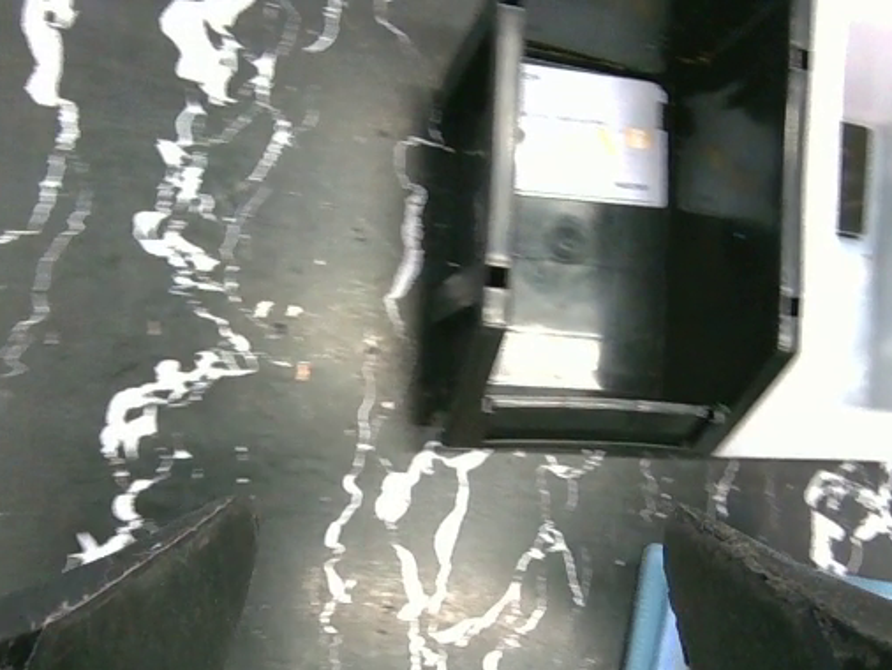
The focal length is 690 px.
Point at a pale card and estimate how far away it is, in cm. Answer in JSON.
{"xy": [587, 131], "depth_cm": 30.2}
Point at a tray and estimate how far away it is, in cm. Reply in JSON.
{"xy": [452, 300], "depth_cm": 25.1}
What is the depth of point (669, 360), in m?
0.311
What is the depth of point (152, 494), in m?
0.264
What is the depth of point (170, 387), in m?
0.265
